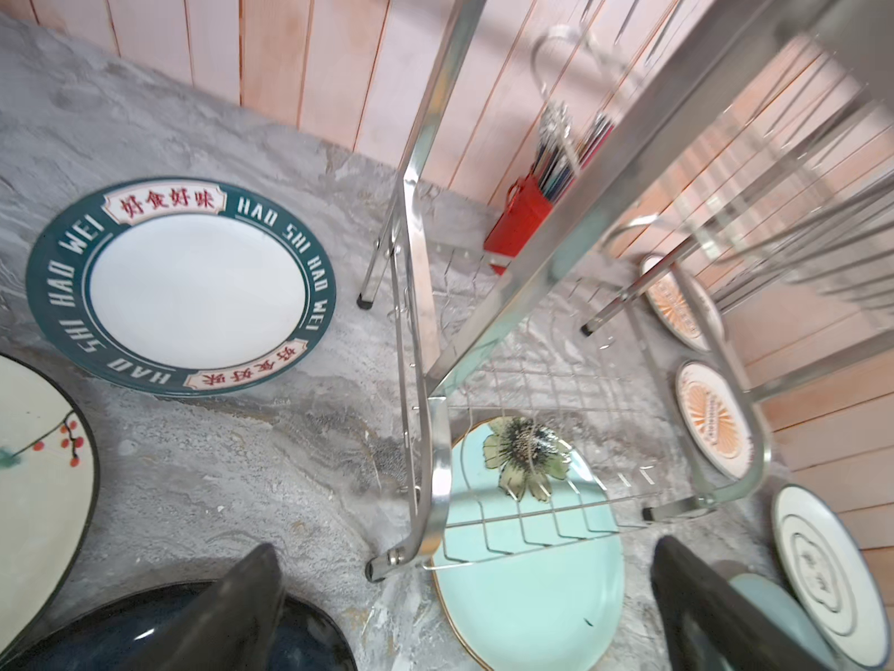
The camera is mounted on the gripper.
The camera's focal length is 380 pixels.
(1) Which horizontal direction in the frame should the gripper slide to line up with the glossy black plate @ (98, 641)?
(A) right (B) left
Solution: B
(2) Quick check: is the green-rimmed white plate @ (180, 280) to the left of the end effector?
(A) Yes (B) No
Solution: A
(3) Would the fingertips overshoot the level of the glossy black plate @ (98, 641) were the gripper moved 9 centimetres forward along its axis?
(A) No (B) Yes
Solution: B
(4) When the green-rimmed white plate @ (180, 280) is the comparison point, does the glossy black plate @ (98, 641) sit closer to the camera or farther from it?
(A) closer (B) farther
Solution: A
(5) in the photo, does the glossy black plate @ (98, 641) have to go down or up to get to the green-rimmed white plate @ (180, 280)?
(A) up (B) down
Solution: A
